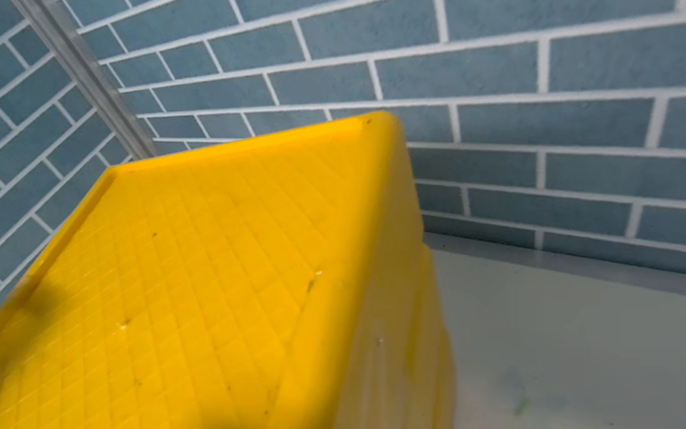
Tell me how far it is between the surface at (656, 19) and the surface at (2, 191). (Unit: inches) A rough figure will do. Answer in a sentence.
The direct distance between the surface at (656, 19) and the surface at (2, 191) works out to 26 inches.

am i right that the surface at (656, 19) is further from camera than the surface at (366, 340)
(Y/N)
Y

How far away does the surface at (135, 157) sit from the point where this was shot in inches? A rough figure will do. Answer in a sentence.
In this image, the depth of the surface at (135, 157) is roughly 25 inches.

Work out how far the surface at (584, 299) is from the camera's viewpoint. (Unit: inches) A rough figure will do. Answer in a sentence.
The surface at (584, 299) has a depth from the camera of 14 inches.

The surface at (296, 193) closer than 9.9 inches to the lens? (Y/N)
Y

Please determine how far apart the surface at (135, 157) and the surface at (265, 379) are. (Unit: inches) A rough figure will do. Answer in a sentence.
As the crow flies, the surface at (135, 157) to the surface at (265, 379) is 25 inches.

